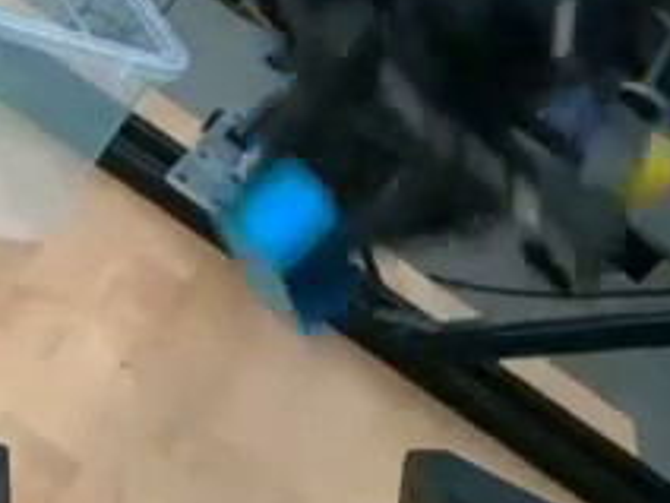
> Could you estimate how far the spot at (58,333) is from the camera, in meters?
The camera is 0.58 meters from the spot at (58,333).
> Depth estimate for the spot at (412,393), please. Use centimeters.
77 centimeters from the camera.
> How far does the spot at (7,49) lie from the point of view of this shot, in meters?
About 0.50 meters.
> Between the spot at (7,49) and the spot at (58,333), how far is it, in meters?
Approximately 0.17 meters.
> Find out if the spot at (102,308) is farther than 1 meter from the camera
no
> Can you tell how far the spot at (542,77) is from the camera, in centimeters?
Roughly 37 centimeters from the viewpoint.
